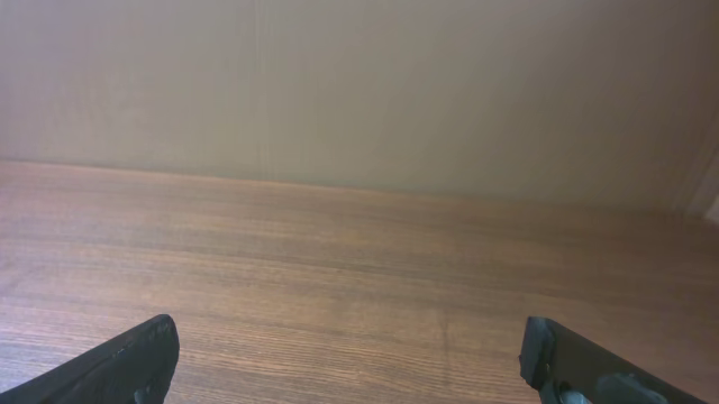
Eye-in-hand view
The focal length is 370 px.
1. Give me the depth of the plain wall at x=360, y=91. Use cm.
It's 58.3 centimeters away.
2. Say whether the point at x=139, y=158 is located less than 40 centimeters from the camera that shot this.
nope
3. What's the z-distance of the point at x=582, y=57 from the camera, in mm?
I'd say 533 millimeters.
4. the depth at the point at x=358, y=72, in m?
0.570 meters from the camera.
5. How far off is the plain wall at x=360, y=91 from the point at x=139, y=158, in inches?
Around 16.7 inches, point to point.
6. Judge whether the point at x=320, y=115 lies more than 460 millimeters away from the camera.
yep
